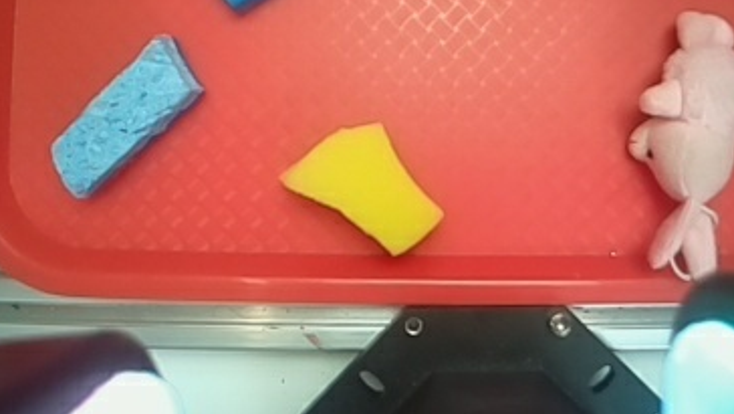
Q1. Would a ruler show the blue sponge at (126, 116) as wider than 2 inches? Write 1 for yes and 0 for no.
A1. 0

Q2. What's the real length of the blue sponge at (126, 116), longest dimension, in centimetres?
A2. 7 centimetres.

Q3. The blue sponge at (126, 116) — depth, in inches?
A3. 11 inches.

